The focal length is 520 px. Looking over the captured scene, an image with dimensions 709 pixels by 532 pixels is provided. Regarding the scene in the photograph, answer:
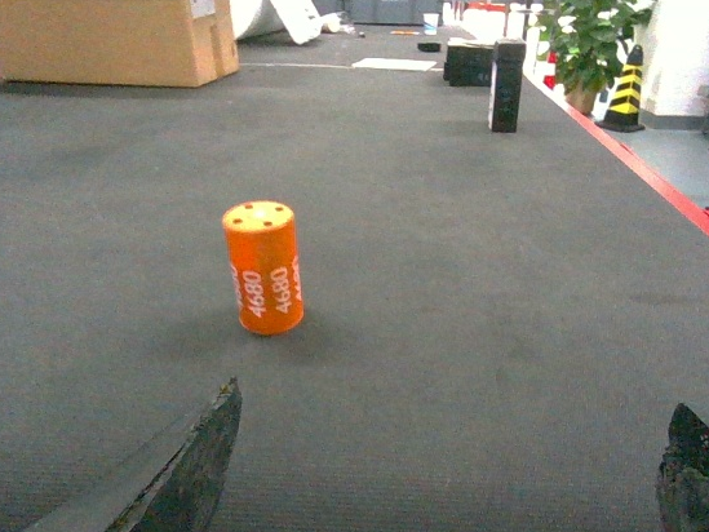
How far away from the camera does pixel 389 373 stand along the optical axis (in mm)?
324

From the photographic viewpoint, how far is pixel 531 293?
0.405 m

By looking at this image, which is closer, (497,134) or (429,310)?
(429,310)

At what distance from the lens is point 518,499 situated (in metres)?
0.252

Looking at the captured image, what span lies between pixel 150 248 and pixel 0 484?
25.0 centimetres

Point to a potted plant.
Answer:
(590, 23)

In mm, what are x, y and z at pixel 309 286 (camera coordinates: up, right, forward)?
(-16, -36, 417)

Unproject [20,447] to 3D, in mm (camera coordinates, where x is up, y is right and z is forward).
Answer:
(-97, -178, 284)

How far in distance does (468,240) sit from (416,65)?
113.2cm

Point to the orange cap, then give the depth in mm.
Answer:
[264,269], 334 mm

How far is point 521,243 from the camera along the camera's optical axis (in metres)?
0.485

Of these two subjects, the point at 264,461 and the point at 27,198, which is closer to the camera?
the point at 264,461

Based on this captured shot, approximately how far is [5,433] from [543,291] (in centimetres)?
36.8

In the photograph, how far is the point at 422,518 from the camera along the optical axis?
0.802ft

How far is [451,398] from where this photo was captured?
1.000 ft

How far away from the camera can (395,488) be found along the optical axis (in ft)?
0.845

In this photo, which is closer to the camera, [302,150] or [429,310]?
[429,310]

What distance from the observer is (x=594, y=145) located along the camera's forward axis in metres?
0.783

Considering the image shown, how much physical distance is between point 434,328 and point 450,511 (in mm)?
141
